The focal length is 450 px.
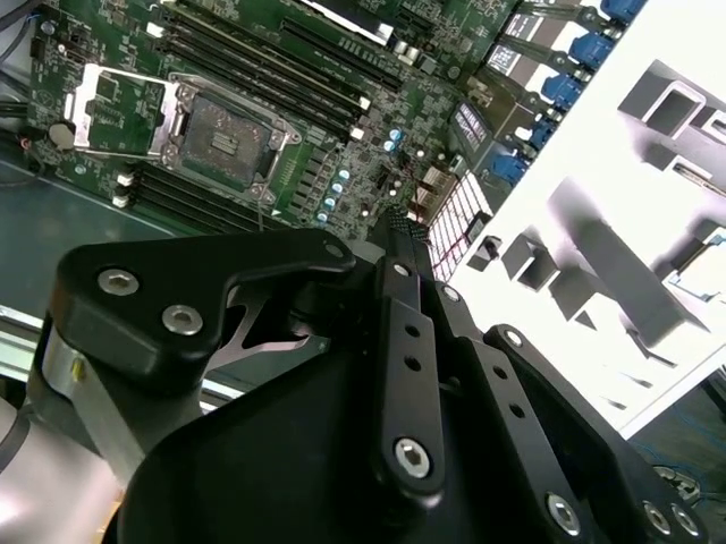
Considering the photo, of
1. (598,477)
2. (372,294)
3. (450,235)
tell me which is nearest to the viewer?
(598,477)

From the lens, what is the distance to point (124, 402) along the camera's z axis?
0.068 meters

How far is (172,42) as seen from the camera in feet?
1.001

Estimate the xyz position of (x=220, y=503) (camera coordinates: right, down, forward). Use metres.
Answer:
(-0.017, 0.028, 0.054)

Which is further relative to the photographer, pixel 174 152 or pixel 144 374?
pixel 174 152

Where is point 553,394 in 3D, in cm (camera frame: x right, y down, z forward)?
(4.3, 2.8, 10.0)

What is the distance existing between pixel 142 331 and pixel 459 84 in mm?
301

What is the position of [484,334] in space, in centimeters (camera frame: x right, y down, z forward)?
(3.2, 1.7, 11.7)

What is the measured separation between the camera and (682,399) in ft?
5.427

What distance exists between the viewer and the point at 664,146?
342 mm

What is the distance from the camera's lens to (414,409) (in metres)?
0.072

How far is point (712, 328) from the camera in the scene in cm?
44.6

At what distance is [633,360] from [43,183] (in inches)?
22.79

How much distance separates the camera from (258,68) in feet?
1.030

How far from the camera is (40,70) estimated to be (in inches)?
12.66

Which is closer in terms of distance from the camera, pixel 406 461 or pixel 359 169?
pixel 406 461

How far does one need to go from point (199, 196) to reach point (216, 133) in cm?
5.7

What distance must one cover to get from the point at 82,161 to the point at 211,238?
0.332 m

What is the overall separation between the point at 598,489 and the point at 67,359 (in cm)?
9.8

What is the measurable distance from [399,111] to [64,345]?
294 mm

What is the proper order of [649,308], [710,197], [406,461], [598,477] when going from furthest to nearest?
[710,197] → [649,308] → [598,477] → [406,461]

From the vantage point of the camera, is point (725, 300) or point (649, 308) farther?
point (725, 300)

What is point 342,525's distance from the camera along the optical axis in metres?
0.058
